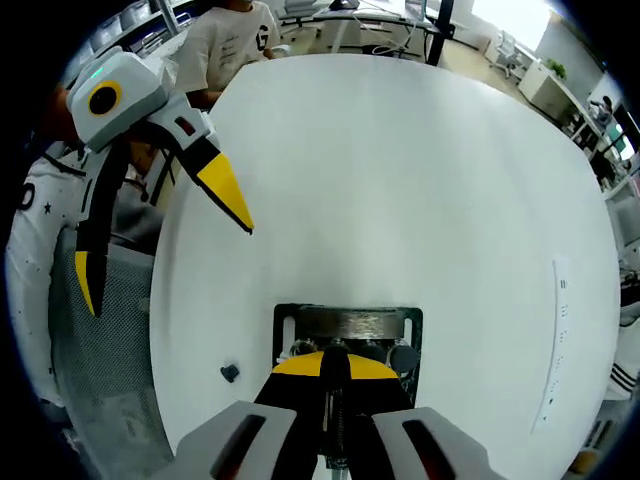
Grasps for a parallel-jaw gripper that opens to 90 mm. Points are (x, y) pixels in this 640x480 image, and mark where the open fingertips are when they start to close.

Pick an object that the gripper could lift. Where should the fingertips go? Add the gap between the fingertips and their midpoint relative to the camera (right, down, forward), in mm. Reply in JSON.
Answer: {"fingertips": [[219, 348], [243, 396]], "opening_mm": 56, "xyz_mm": [-101, 122, 176]}

